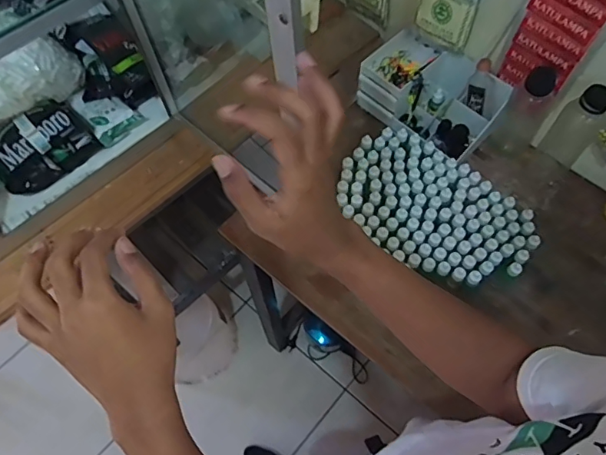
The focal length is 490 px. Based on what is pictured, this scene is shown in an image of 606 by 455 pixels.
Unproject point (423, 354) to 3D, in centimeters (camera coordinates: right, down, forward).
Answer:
(11.0, 11.6, 44.4)

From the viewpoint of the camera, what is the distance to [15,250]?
2.306 ft

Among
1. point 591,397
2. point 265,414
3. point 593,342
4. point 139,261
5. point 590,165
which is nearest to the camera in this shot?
point 591,397

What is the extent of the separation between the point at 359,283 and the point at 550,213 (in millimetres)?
540

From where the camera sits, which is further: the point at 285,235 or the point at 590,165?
the point at 590,165

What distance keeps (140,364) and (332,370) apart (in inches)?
43.81

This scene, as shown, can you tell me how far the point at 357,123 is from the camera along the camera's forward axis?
90.2cm

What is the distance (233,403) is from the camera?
136.5cm

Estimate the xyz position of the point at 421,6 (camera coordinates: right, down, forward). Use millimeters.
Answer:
(194, -362, 799)

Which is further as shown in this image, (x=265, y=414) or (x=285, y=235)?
(x=265, y=414)

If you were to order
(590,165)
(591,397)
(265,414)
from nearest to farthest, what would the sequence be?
1. (591,397)
2. (590,165)
3. (265,414)

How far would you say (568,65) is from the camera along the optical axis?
0.687 meters

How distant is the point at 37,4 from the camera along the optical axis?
0.718 m

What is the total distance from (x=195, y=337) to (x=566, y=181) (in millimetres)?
911

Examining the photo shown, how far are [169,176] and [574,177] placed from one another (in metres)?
0.687

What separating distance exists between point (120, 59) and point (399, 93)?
43.2 centimetres

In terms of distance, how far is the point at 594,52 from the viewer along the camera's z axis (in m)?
0.670

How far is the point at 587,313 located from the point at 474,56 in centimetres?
45.5

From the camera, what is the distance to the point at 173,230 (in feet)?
3.908

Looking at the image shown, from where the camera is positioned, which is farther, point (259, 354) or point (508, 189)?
point (259, 354)

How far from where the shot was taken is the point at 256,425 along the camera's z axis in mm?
1347

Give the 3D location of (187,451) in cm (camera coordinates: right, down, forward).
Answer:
(-8.4, 16.4, 36.6)

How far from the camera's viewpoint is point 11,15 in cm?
69.0
